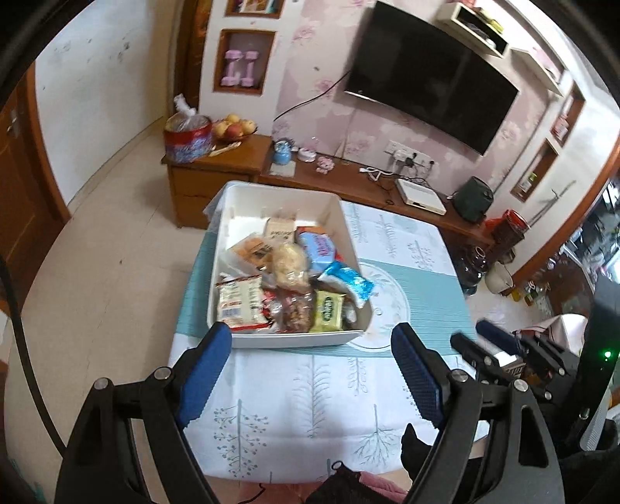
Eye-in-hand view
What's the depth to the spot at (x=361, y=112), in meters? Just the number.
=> 1.146
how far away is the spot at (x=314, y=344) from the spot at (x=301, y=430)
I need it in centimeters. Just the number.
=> 13.6
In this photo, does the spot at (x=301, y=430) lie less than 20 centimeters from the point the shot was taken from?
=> no
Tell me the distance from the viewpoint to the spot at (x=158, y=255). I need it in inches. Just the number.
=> 42.0
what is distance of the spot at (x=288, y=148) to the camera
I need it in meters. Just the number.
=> 1.133
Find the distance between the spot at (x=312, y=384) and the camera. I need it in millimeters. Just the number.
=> 334
